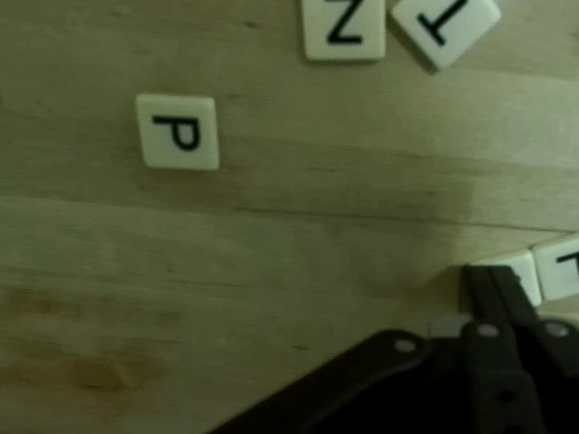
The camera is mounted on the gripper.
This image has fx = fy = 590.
The camera is separated from point 559,55 by 13.8 cm.
The depth of point 96,10 is 14.8 cm.
In this image, the depth of point 578,51 is roughly 13.6 cm.
Looking through the camera, point 461,119 is about 14.8 cm away.
The range from the camera to point 178,378 is 19.7 cm.
The camera is separated from point 64,167 by 16.7 cm.
Point 394,189 is at a depth of 15.8 cm.
